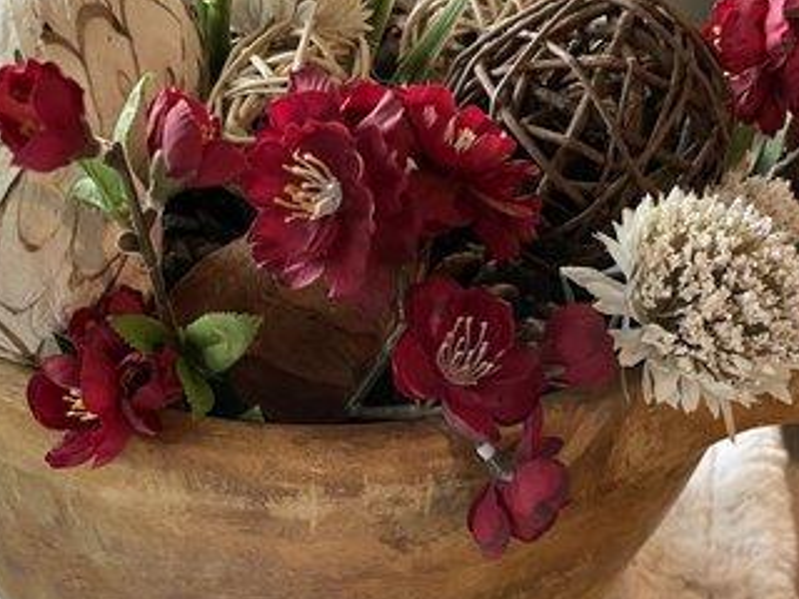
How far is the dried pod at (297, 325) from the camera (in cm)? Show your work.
Opposite edges: (173, 291), (364, 378)
Actual size ~ 5.3 cm
Apparent size = sqrt((364 - 173)**2 + (378 - 291)**2) = 210 px
Focal length ~ 1240 px
Depth = focal length * actual size / apparent size = 1240 * 5.3 / 210 = 31.3 cm
